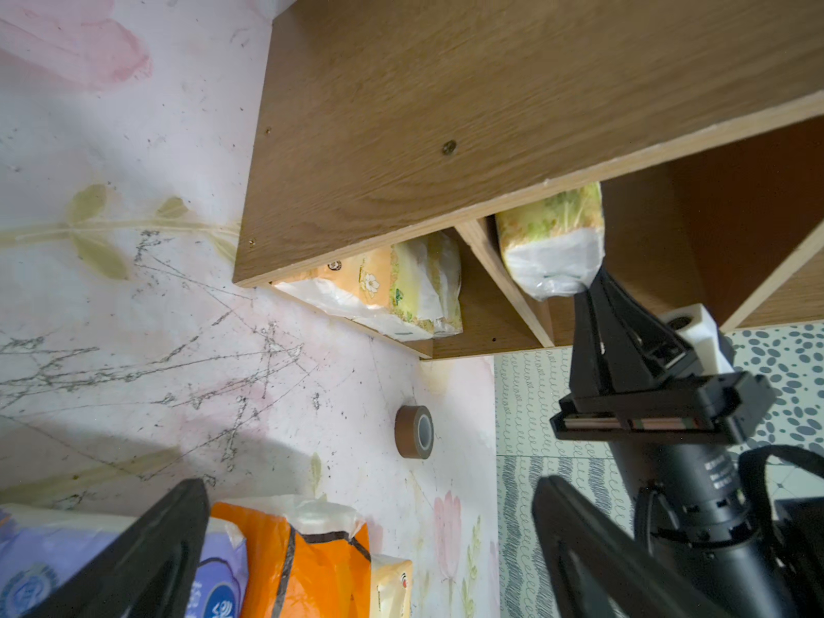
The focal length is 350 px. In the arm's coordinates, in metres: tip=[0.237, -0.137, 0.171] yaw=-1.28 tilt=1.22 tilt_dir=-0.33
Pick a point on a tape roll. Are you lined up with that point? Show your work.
Tape roll: pixel (415, 430)
Going straight down, the gripper lands at: (108, 481)
Offset right in the picture ≈ 0.291 m
Offset up in the picture ≈ 0.036 m
Picture right, in the arm's axes = (cos(yaw), sin(yaw)) = (cos(-1.28), sin(-1.28)) = (0.287, -0.958)
Picture up, in the arm's axes = (-sin(yaw), cos(yaw)) = (0.958, 0.287)
Move = offset right × picture right + offset up × picture up = 0.291 × (0.287, -0.958) + 0.036 × (0.958, 0.287) = (0.118, -0.268) m
Goal = tip + move = (0.237, -0.137) + (0.118, -0.268) = (0.355, -0.405) m
Distance to move = √(0.118² + (-0.268)²) = 0.293 m
Lined up (within 0.02 m)? 0.293 ≥ 0.02, so no
